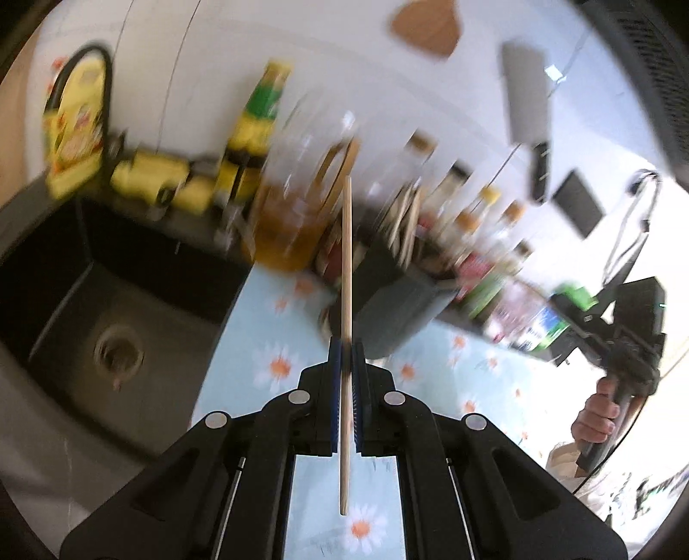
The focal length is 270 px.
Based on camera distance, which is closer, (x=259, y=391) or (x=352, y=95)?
(x=259, y=391)

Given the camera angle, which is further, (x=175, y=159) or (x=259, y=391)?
(x=175, y=159)

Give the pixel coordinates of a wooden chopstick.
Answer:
(346,258)

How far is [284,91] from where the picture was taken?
0.326 metres

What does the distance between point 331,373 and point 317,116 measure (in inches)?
14.96

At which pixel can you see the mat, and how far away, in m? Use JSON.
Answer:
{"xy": [267, 344], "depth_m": 0.300}

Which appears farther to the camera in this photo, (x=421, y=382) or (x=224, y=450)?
(x=421, y=382)

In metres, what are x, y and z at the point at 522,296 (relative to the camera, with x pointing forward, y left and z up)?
(0.462, -0.371, -0.033)

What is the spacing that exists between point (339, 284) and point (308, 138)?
0.219 meters

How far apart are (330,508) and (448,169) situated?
1.627 feet

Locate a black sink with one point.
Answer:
[107,310]

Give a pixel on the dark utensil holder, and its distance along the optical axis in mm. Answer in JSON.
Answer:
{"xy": [400, 310], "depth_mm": 264}

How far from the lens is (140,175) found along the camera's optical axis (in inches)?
13.31

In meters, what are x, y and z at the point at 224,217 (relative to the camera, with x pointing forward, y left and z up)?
(0.353, 0.175, 0.092)

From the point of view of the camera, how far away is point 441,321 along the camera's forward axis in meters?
0.486

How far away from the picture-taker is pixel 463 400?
1.208 feet

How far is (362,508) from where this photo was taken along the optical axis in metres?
0.202

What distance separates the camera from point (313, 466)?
0.220 meters

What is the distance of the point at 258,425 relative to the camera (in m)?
0.065

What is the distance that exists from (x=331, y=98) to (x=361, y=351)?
378 mm

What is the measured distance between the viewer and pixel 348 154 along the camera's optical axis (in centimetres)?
27.8
